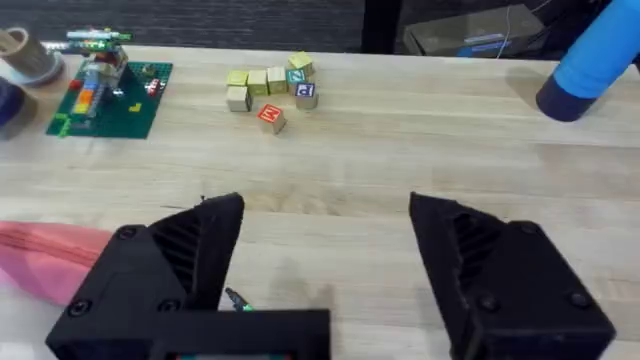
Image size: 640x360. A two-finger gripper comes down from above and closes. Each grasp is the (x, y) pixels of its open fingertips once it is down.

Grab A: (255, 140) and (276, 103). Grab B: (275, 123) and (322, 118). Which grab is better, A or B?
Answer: A

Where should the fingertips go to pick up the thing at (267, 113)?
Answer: [[249, 124], [296, 121]]

